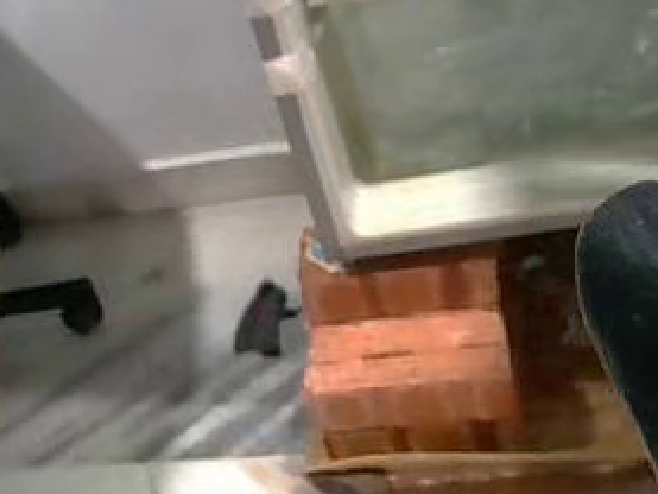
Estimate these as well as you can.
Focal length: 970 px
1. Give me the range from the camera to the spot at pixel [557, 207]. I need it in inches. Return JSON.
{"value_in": 38.4}
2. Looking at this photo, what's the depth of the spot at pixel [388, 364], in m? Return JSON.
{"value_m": 1.026}
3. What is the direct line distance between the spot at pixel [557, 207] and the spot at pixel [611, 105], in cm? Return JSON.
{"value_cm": 12.2}
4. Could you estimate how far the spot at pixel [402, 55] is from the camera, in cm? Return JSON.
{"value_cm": 95.8}
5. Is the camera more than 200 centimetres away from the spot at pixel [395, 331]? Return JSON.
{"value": false}
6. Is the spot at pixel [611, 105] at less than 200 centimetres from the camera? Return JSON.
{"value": true}
